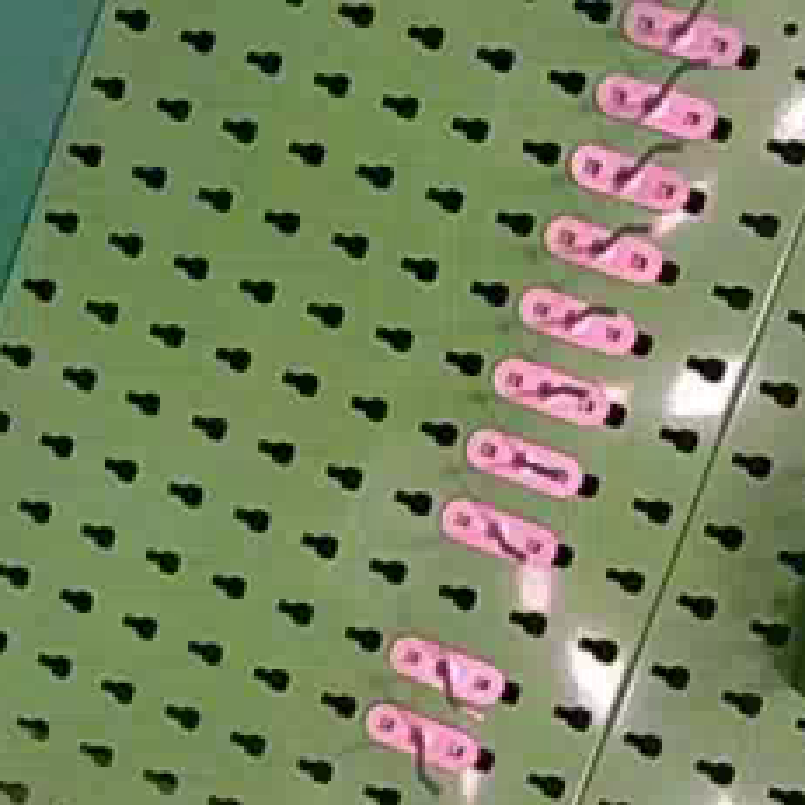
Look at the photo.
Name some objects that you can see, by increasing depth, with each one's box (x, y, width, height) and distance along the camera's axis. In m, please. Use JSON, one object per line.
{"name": "pink plastic tag", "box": [596, 73, 122, 66], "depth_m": 0.471}
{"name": "pink plastic tag", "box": [568, 146, 122, 67], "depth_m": 0.471}
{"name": "pink plastic tag", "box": [544, 216, 122, 70], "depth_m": 0.472}
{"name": "pink plastic tag", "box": [519, 289, 119, 66], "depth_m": 0.474}
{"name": "pink plastic tag", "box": [467, 429, 115, 69], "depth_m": 0.476}
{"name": "pink plastic tag", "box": [495, 359, 118, 70], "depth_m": 0.476}
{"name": "pink plastic tag", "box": [439, 498, 119, 70], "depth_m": 0.484}
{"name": "pink plastic tag", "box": [390, 638, 115, 69], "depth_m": 0.486}
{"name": "pink plastic tag", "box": [366, 704, 115, 70], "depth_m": 0.488}

